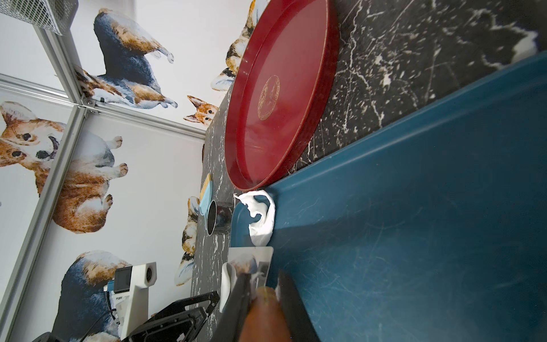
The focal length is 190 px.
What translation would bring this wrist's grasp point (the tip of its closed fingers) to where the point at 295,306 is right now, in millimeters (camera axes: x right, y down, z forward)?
(10, -7, -29)

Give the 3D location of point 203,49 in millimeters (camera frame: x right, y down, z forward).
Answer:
(-167, -310, 516)

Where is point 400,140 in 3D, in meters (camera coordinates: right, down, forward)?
(0.096, -0.022, 0.136)

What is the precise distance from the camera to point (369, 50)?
6.96 inches

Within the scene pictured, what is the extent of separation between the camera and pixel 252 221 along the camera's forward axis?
32.1 cm

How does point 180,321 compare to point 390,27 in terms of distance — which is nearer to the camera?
point 390,27

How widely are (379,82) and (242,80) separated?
33.7cm

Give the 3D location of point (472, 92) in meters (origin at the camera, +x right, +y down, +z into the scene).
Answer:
(0.114, -0.041, 0.105)

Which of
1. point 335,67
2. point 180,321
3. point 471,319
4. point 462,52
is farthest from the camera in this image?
point 180,321

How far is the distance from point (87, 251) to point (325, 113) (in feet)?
2.538

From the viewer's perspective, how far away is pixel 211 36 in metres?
0.485

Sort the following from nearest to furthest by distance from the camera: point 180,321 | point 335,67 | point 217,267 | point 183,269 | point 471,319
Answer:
point 471,319, point 335,67, point 180,321, point 217,267, point 183,269

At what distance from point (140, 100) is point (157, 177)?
268 millimetres

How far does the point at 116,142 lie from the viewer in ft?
2.326

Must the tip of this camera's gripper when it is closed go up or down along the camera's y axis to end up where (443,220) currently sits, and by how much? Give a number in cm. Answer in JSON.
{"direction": "up", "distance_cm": 2.5}

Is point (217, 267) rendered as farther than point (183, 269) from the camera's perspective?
No

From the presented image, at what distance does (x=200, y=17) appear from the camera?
0.445m

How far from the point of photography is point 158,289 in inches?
25.36

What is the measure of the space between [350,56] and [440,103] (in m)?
0.108

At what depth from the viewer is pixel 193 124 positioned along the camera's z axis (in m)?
0.824

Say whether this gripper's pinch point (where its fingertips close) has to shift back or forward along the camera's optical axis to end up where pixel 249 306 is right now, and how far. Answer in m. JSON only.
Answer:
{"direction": "back", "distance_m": 0.024}

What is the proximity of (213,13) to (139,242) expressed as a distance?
679 millimetres

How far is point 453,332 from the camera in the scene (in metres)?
0.098

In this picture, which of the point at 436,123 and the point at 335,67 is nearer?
the point at 436,123

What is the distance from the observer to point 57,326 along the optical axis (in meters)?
0.517

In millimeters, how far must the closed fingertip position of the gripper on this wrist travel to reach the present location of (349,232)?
95

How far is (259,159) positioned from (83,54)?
0.600 m
